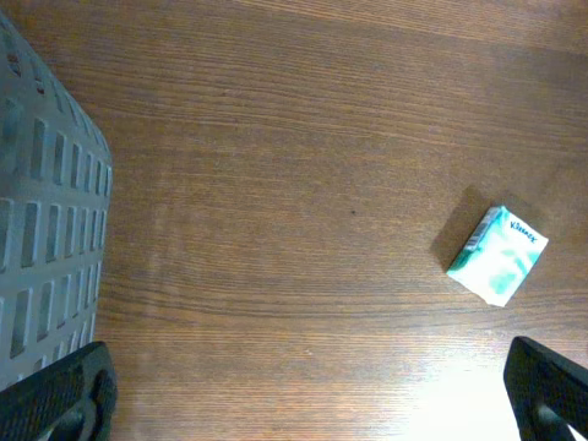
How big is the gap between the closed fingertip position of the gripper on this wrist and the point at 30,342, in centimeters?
15.0

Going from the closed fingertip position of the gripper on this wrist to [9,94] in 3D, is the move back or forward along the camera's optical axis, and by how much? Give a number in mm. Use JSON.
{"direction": "forward", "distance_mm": 49}

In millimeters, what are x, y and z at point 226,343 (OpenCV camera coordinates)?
(-57, 104, 340)

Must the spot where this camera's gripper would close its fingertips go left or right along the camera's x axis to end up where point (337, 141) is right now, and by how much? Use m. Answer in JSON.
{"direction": "right", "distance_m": 0.036}

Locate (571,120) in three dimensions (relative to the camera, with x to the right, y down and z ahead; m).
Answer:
(0.275, -0.099, 0.378)

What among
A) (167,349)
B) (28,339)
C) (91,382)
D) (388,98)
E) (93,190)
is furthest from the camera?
(388,98)

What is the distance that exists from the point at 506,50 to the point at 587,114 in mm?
105

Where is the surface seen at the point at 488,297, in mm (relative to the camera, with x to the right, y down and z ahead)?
(168, 66, 335)

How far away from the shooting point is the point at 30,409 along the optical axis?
72 millimetres

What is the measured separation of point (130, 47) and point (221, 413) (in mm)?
318

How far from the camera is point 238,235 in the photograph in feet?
1.125

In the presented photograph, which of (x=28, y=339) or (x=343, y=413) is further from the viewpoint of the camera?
(x=343, y=413)

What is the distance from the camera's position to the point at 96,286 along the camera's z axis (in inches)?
12.38

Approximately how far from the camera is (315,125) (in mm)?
352

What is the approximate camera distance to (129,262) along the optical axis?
334 millimetres

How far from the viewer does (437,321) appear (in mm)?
359

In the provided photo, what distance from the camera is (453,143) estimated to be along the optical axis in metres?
0.365

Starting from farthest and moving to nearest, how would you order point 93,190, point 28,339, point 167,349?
point 167,349, point 93,190, point 28,339

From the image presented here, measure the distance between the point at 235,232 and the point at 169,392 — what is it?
14.4 centimetres

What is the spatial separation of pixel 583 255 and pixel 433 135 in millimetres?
194

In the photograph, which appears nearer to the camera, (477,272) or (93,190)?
(93,190)

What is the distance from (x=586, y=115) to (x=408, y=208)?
210 millimetres

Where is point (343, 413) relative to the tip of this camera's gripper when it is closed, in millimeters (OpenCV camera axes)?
(41, 137, 254)

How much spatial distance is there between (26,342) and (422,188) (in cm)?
30.9

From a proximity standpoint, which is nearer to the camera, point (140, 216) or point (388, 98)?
point (140, 216)

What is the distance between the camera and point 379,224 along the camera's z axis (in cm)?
35.6

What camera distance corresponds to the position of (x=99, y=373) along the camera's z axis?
0.093 meters
